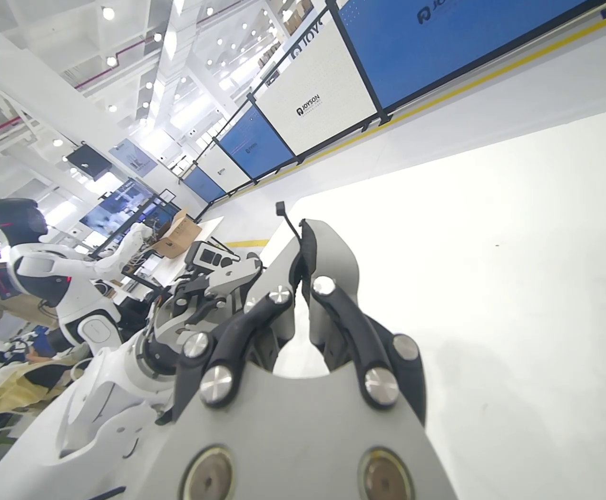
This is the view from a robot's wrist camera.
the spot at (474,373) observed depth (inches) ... 8.4
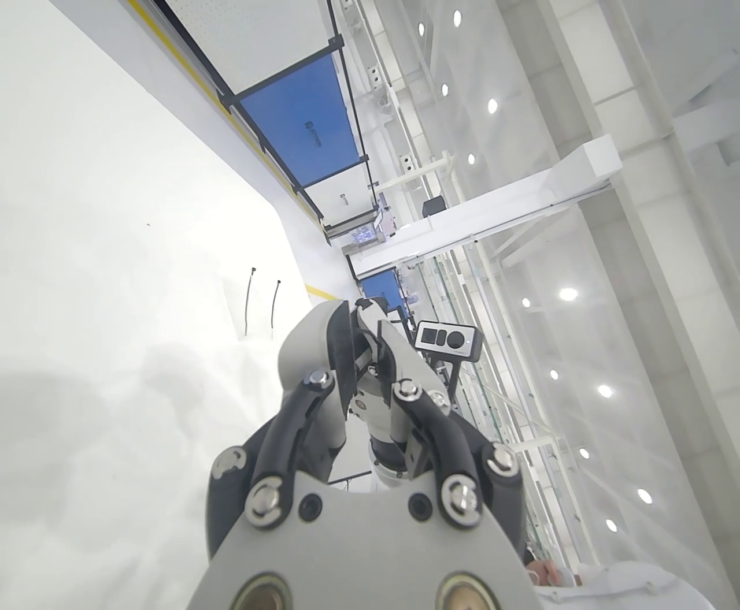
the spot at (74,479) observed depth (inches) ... 6.0
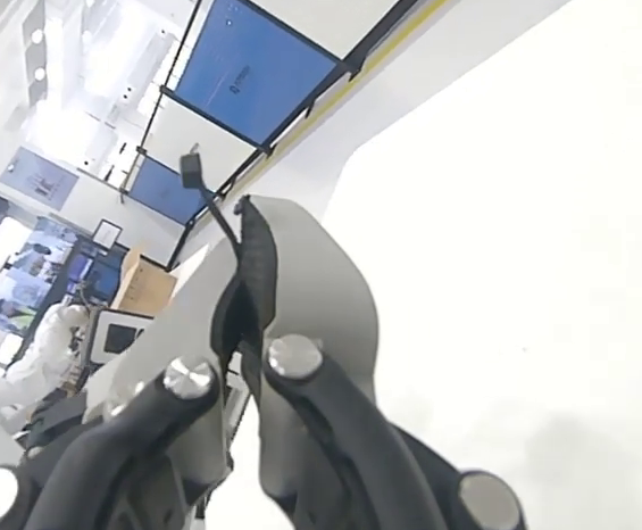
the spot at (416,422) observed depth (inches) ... 14.7
